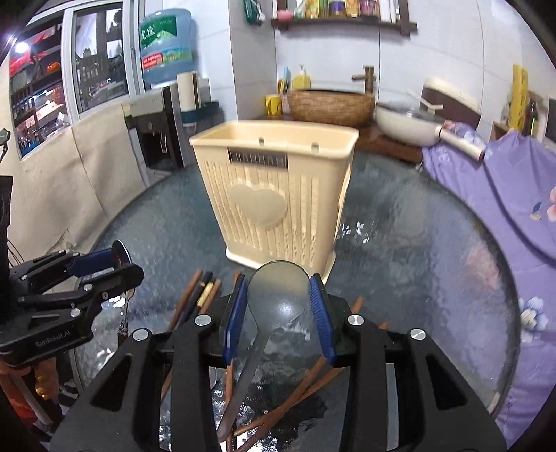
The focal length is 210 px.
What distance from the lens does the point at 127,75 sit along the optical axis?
0.706 m

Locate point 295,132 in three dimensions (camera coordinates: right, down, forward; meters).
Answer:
(0.017, -0.090, 0.198)

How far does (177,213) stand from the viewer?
14.21 inches

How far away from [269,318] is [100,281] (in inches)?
4.36

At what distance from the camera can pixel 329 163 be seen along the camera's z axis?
0.131 meters

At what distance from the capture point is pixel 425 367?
0.140 feet

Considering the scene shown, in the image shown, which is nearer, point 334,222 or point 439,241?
point 334,222

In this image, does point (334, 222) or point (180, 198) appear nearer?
point (334, 222)

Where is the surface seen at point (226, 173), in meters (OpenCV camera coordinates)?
(-0.045, -0.044, 0.179)

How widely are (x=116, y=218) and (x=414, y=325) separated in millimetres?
542

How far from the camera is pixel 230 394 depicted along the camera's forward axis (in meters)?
0.134

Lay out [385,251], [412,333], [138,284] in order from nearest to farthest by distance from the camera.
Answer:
[412,333] < [138,284] < [385,251]

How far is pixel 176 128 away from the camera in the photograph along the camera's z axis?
78.7 centimetres

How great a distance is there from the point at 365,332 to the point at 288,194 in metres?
0.119

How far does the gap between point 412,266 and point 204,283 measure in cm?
26.5

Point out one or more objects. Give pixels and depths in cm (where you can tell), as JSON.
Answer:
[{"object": "purple flowered cloth", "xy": [504, 194]}, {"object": "woven basin", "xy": [329, 104], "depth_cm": 66.9}, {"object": "grey spoon", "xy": [278, 296], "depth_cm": 11.1}]

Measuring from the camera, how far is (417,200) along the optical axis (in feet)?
1.178

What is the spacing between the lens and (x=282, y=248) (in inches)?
8.28
